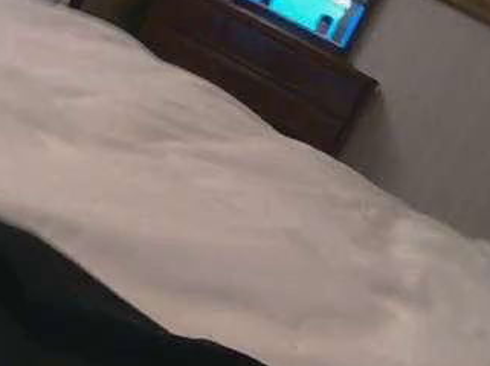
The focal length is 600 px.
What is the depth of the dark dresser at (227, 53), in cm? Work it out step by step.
Physical size ≈ 112.9 cm
Edge pixels: (146, 13), (357, 118)
Size in pixels = √((357 − 146)² + (118 − 13)²) = 236 px
Depth = focal length × physical size ÷ size in pixels = 600 × 112.9 ÷ 236 = 287.0 cm
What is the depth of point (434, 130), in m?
3.105
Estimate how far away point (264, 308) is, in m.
0.384
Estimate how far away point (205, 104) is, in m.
1.018
